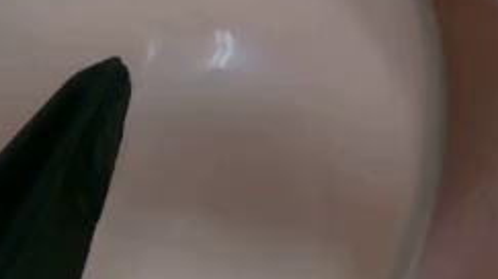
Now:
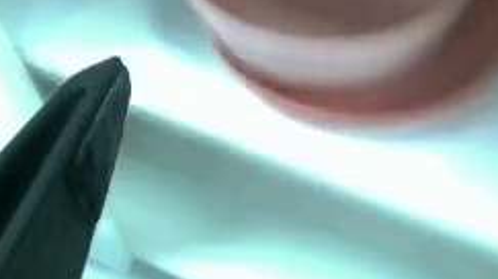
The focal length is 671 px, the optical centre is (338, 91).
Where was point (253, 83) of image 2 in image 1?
out of view
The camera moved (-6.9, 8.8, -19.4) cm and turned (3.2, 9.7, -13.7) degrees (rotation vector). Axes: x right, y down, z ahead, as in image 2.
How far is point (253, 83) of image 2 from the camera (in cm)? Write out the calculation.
In image 1: out of view, so can't triangulate
Depth by eye ≈ 32.5 cm
